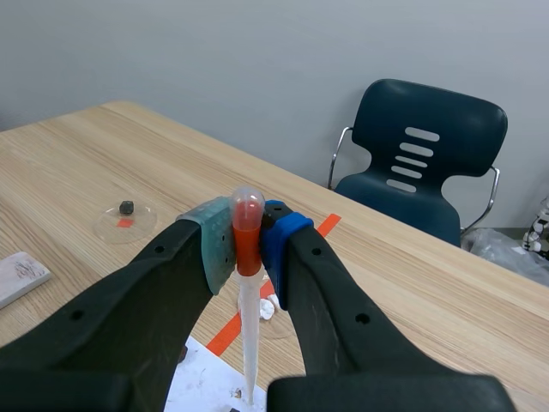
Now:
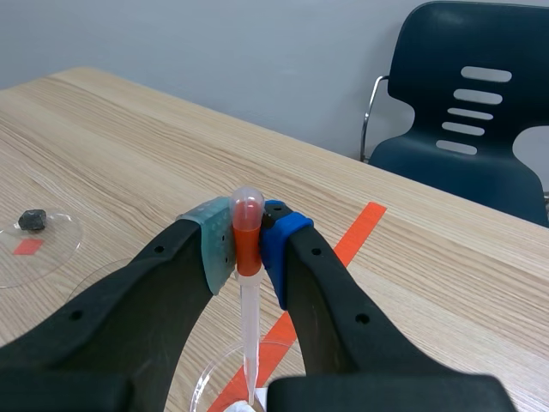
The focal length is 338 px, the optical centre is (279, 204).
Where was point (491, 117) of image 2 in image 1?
[426, 165]
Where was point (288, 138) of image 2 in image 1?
[282, 170]
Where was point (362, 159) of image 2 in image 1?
[329, 187]
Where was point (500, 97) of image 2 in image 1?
[432, 152]
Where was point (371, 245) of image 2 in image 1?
[330, 236]
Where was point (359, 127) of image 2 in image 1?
[328, 164]
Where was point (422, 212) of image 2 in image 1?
[361, 221]
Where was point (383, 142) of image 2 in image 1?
[347, 177]
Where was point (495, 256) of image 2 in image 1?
[398, 246]
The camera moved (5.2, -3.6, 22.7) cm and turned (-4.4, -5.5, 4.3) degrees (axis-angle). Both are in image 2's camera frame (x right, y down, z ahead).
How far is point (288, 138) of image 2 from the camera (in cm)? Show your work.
Match in image 1: (282, 170)
Lens distortion: small
Corrected for the turn = (282, 170) rotated by (4.4, 5.5, -4.3) degrees = (311, 142)
Parallax in x = 311 - 288 = 23 px
Pixels from centre = 311 - 279 = 32 px
Depth = (focal length * move right - pixels from centre * move ahead) / parallax = (338 * 5.2 - 32 * 22.7) / 23 = (1757.6 - 726.4) / 23 = 1031.2 / 23 = 44.8 cm
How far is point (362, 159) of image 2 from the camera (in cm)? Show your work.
Match in image 1: (329, 187)
Lens distortion: small
Corrected for the turn = (329, 187) rotated by (4.4, 5.5, -4.3) degrees = (361, 155)
Parallax in y = 155 - 159 = -4 px, too small to triangulate
Estimated depth: about 99.3 cm
